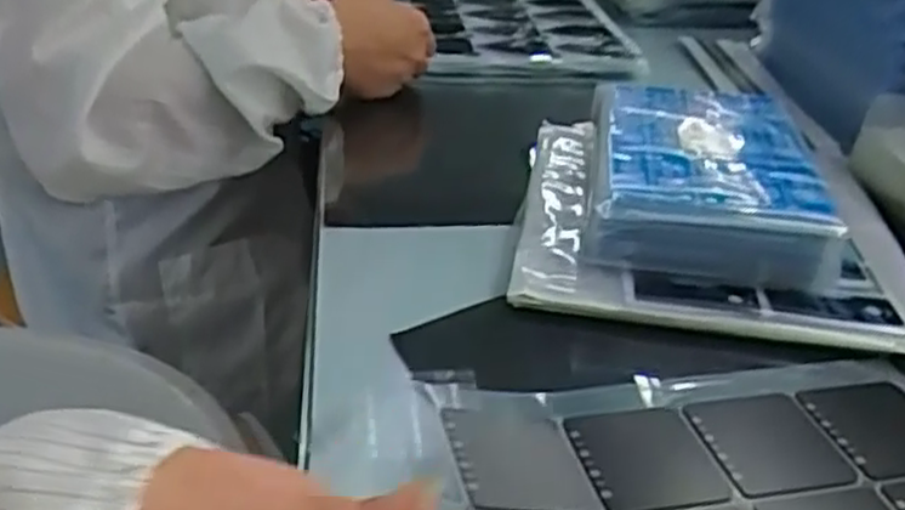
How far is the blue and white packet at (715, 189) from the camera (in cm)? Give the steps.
Endpoints: (585, 230), (848, 230)
Real size: about 15.4 cm
Apparent size = 848 - 585 = 263 px
Focal length: about 910 px
Depth = focal length * real size / apparent size = 910 * 15.4 / 263 = 53.3 cm
